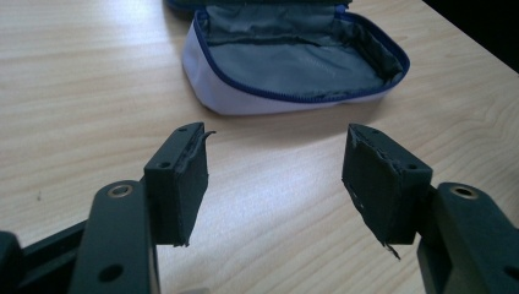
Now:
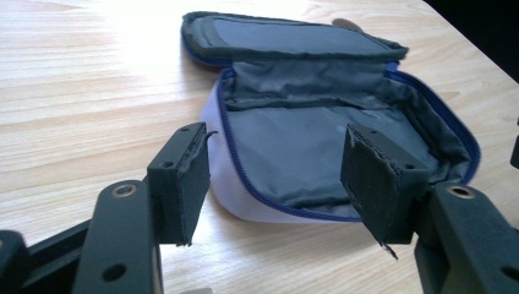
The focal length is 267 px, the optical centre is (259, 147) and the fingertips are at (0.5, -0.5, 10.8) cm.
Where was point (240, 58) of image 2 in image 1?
[212, 2]
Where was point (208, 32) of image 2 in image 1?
out of view
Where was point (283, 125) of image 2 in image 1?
[252, 56]
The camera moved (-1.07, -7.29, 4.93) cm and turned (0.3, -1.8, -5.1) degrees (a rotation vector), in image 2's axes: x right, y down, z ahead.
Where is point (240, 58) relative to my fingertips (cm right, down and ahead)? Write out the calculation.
In image 1: (212, 2)
Lens distortion: small
With the camera's turn undone = (212, 2) rotated by (-0.3, 1.8, 5.1) degrees = (234, 1)
Shift in y = 1 - 58 = -57 px
Pixels from centre = 1 - 147 = -146 px
Depth = (focal length · move down - pixels from centre · move ahead) / shift = (267 · (-7.29) - (-146) · 4.93) / (-57) = (-1946.43 - (-719.78)) / (-57) = -1226.65 / (-57) = 21.5 cm
Right of the camera = (x - centre x) · depth / focal length = (240 - 259) · 21.5 / 267 = -1.5 cm
Down from the camera = (y - centre y) · depth / focal length = (58 - 147) · 21.5 / 267 = -7.2 cm
From the fingertips = (right, down, depth) - fingertips = (-1.5, -7.2, 21.5) - (0.5, -0.5, 10.8) = (-2.0, -6.7, 10.7) cm
Is that point where the fingertips would close? no
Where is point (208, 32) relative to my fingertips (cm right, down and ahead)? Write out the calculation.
In image 1: out of view, so can't triangulate
Depth by eye ≈ 22.3 cm
Right of the camera = (x - centre x) · depth / focal length = (208 - 259) · 22.3 / 267 = -4.3 cm
Down from the camera = (y - centre y) · depth / focal length = (32 - 147) · 22.3 / 267 = -9.6 cm
From the fingertips = (right, down, depth) - fingertips = (-4.3, -9.6, 22.3) - (0.5, -0.5, 10.8) = (-4.8, -9.1, 11.5) cm
Is that point where the fingertips would close? no
